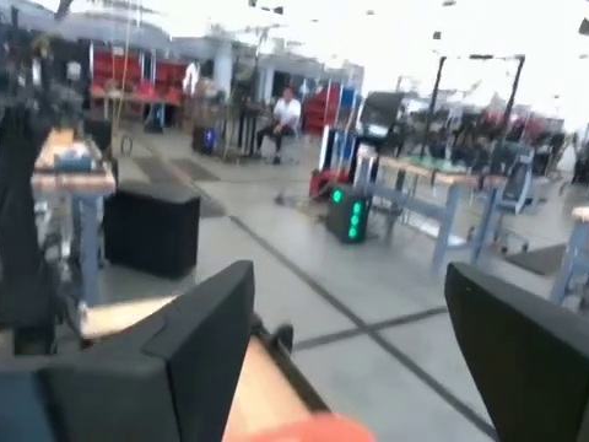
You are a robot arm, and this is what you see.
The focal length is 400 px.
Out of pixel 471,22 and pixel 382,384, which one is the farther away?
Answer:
Pixel 471,22.
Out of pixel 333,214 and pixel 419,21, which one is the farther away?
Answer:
Pixel 419,21.
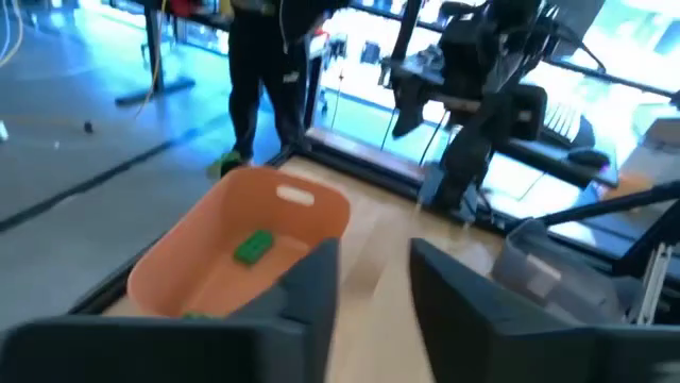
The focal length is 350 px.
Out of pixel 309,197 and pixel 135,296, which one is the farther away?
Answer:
Pixel 309,197.
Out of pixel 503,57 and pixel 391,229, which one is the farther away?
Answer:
Pixel 391,229.
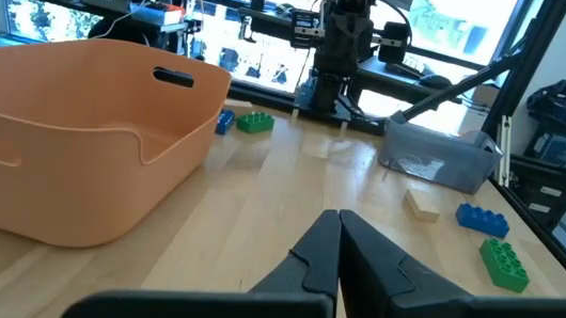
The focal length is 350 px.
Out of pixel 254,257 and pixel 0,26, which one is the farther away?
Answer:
Pixel 0,26.
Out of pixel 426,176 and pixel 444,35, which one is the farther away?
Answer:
Pixel 444,35.
